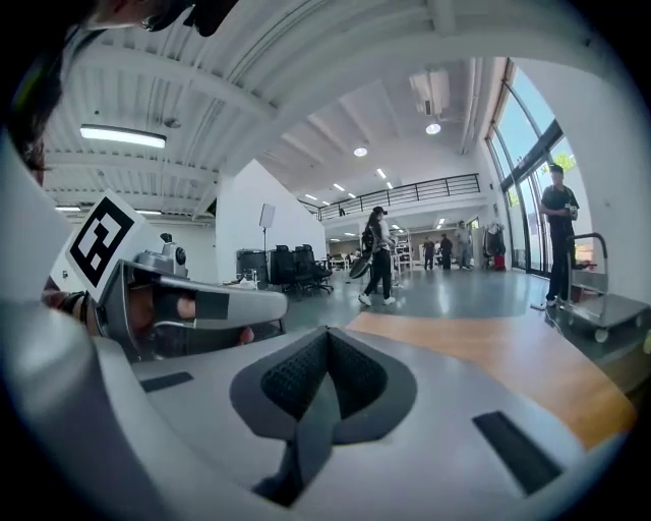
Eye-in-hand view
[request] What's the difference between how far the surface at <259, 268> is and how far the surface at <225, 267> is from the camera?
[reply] 0.63 m
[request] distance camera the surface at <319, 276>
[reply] 3.62 m
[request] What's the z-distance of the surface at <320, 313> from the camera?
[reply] 2.43 m
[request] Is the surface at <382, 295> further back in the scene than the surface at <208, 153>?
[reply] Yes
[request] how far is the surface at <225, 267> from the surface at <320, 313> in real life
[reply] 1.91 m
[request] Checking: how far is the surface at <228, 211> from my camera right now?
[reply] 2.57 m
